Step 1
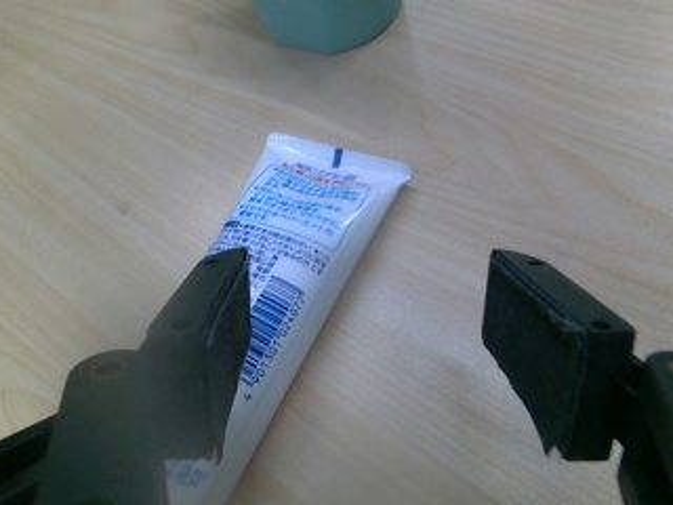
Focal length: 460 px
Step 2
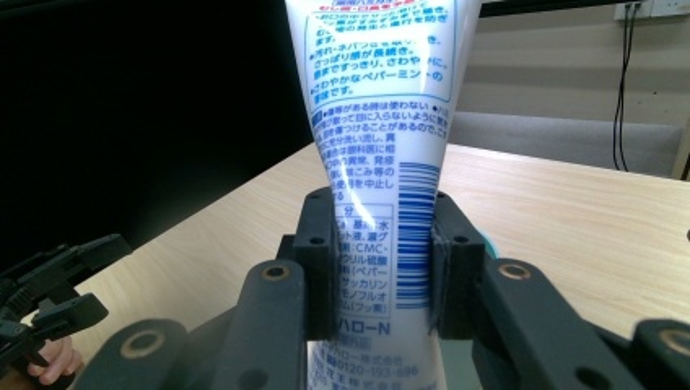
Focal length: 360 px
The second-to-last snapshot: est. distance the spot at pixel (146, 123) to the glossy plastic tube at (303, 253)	12.3 centimeters
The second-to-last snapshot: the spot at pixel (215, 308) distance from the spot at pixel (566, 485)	11.3 centimeters
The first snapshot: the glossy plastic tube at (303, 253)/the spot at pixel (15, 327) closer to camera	the glossy plastic tube at (303, 253)
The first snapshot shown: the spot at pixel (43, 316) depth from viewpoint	17.7 centimeters
